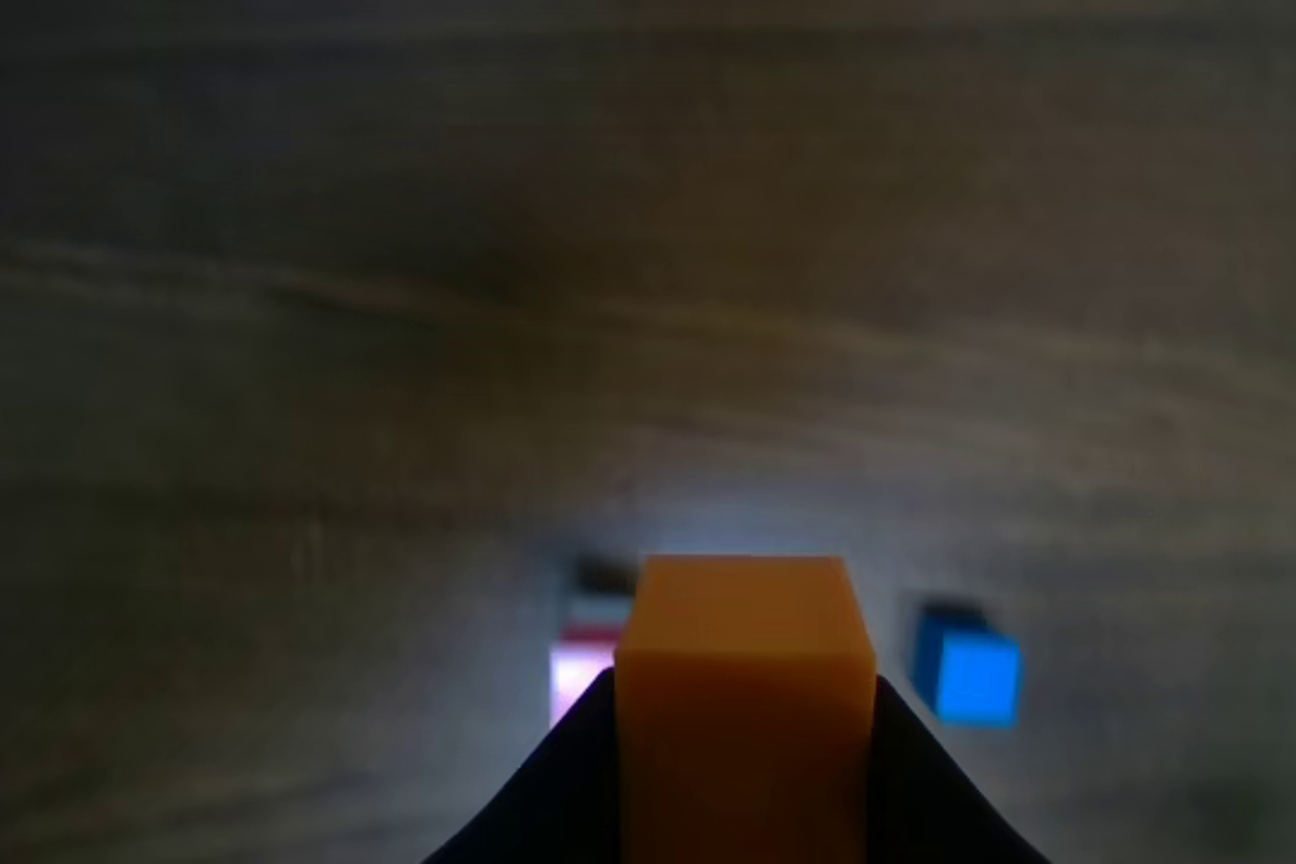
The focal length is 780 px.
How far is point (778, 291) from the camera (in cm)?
26.7
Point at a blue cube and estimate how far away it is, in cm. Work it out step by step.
Pixel: (968, 670)
Opposite edges: (916, 660), (1018, 674)
Span in pixels = √((1018 - 916)² + (674 - 660)²) = 103 px
Physical span ≈ 3.3 cm
Distance from the camera = focal length · physical span / span in pixels = 780 · 3.3 / 103 = 25.0 cm
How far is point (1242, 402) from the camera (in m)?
0.29
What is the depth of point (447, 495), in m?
0.26
